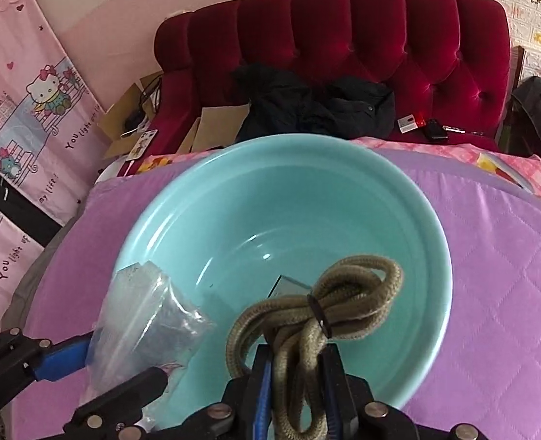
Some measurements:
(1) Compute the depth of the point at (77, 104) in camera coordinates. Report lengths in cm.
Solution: 120.5 cm
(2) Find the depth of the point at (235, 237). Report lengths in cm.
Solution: 32.2 cm
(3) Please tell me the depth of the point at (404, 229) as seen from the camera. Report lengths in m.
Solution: 0.215 m
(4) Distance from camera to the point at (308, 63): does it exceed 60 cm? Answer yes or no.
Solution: yes
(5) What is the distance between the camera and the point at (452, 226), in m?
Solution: 0.279 m
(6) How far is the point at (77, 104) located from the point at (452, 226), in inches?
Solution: 63.5 in
